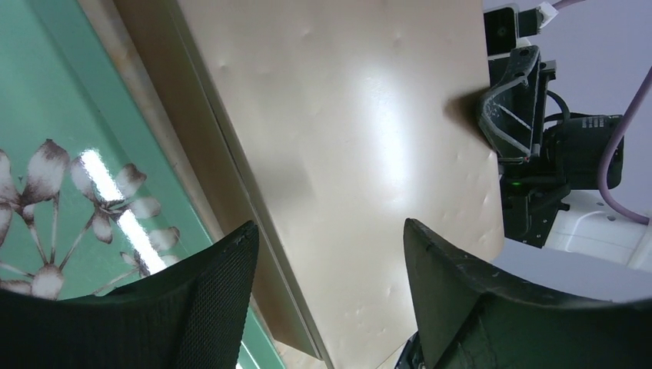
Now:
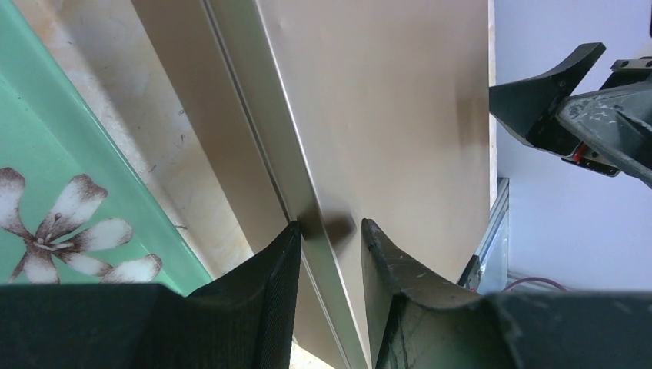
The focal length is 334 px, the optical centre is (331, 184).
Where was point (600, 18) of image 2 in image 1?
hidden
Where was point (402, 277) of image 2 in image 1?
on the gripper
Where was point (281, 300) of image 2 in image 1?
on the gripper
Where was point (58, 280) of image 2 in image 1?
[111, 236]
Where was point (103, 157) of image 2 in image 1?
[145, 152]
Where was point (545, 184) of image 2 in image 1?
hidden
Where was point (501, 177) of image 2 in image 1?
hidden
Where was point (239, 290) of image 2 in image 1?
on the gripper
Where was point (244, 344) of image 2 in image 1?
on the gripper
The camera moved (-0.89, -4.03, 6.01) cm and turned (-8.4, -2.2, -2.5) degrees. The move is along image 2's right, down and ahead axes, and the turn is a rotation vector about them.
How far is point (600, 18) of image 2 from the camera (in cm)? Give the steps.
Same point in image 1: hidden, so can't triangulate
Depth ≈ 46.4 cm
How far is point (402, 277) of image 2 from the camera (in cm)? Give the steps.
Same point in image 1: it moves with the camera, so can't triangulate
Depth ≈ 8.4 cm
